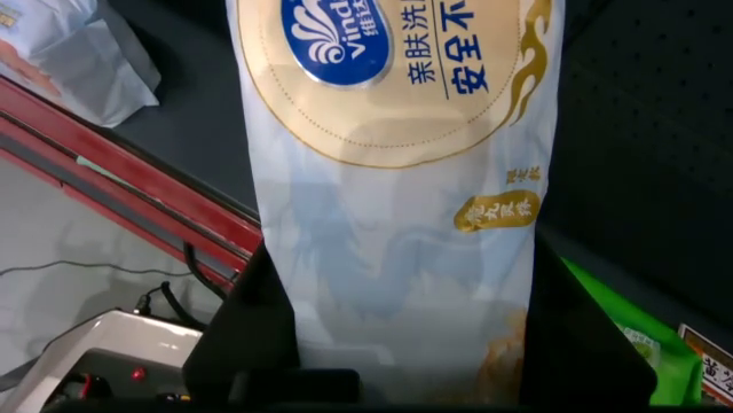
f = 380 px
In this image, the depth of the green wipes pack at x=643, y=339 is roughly 24.9 cm.
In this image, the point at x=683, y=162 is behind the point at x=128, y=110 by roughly 7.9 cm.
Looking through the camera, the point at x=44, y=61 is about 25.1 cm away.
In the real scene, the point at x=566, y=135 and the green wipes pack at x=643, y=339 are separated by 24.4 cm, point to point.
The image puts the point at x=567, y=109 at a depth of 43.4 cm.
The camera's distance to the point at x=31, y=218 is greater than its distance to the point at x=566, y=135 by 68.8 cm.
